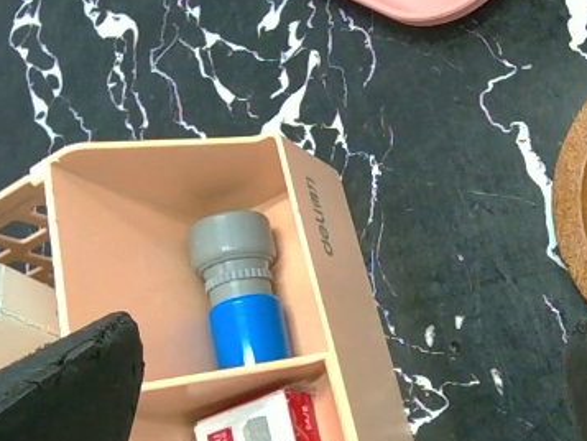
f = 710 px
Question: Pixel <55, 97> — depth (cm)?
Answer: 39.8 centimeters

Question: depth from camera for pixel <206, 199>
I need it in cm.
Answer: 27.7 centimeters

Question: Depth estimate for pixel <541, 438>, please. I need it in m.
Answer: 0.216 meters

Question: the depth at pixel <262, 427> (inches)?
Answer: 8.9 inches

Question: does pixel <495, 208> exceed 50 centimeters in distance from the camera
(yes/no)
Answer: no

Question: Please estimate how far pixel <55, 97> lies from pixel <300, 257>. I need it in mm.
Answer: 194 millimeters

